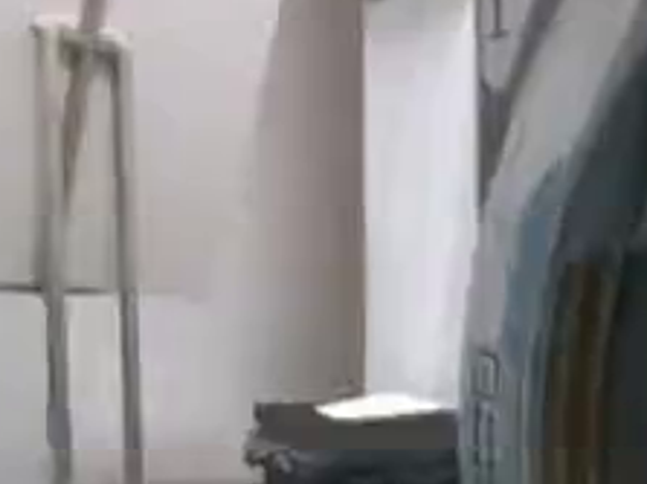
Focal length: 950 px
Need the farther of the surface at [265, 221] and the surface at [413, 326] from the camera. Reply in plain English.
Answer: I'd go with the surface at [265, 221].
